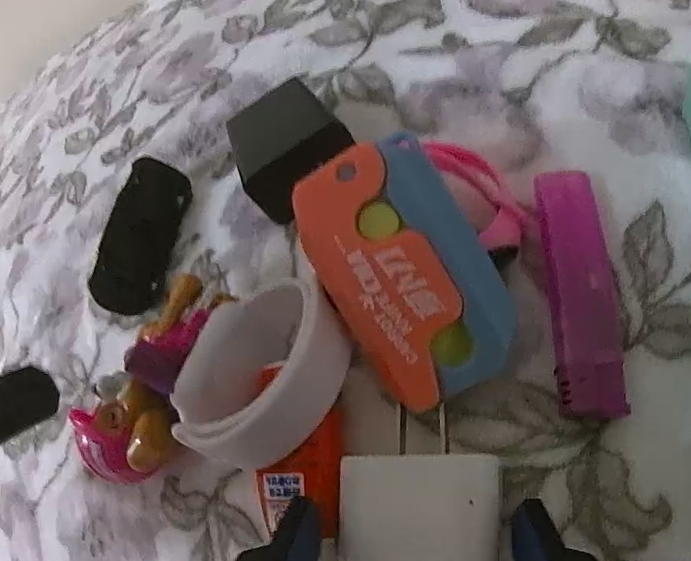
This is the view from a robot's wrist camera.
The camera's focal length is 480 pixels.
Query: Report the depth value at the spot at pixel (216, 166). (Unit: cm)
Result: 22.8 cm
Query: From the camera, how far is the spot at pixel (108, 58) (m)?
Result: 0.381 m
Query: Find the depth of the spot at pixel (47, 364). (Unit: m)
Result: 0.227 m
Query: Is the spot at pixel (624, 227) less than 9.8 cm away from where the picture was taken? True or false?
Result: false
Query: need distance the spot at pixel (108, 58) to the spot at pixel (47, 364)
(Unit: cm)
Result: 30.4 cm
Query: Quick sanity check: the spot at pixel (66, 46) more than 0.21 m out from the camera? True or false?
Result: true
